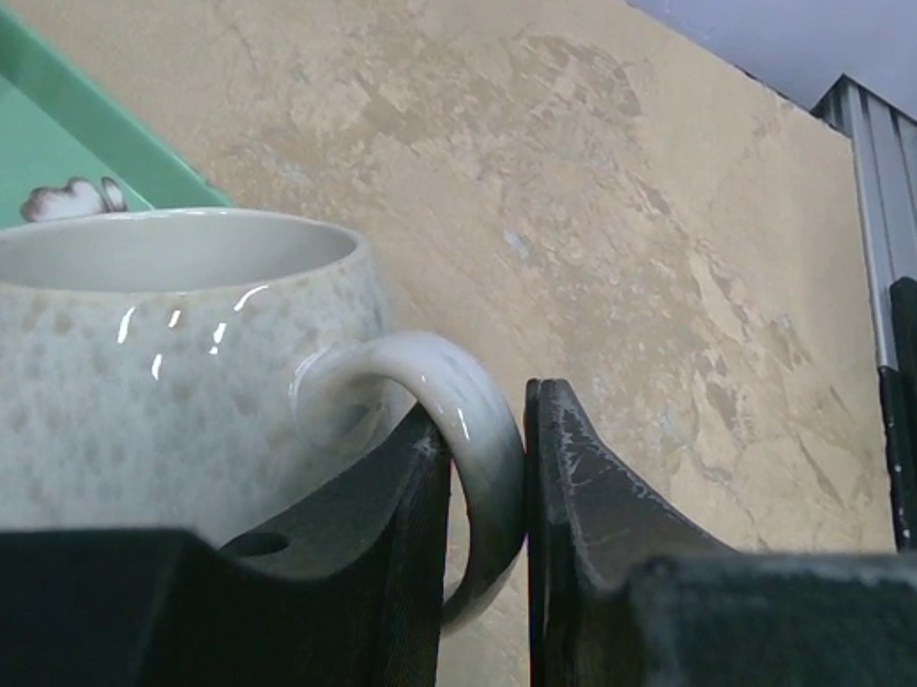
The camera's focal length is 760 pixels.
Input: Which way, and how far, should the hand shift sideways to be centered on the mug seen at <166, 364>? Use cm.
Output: left 5.2
